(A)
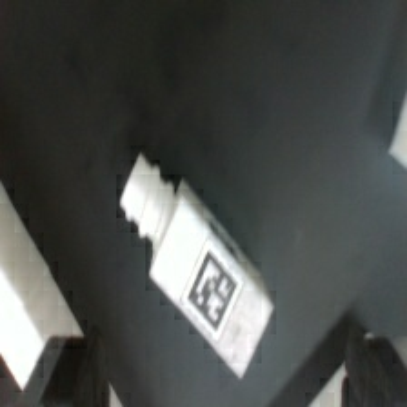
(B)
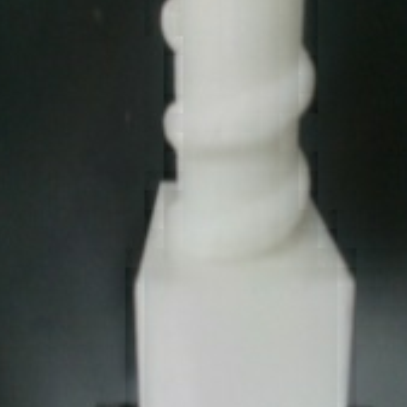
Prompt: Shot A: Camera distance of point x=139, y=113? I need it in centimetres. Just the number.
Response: 17.0

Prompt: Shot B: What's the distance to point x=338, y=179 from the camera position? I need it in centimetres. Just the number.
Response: 8.1

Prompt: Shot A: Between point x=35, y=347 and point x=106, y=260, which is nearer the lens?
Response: point x=35, y=347

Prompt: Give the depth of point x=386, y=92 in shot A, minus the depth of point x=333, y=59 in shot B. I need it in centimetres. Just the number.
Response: 10.4

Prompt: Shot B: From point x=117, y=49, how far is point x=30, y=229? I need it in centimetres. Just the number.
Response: 3.0

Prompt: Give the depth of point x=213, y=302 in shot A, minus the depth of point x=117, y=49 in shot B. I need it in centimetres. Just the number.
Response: 7.9

